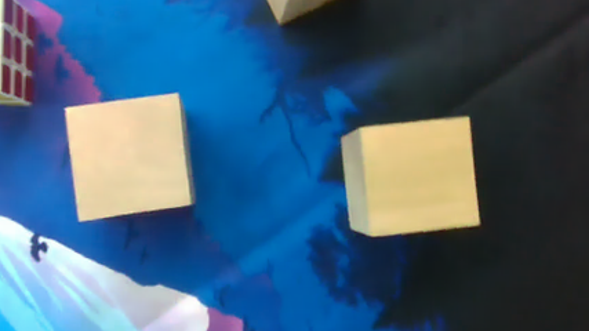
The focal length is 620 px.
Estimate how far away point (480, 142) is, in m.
0.395
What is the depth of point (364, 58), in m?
0.389
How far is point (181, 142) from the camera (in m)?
0.321
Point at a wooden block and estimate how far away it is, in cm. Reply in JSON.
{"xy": [128, 146], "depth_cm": 31.9}
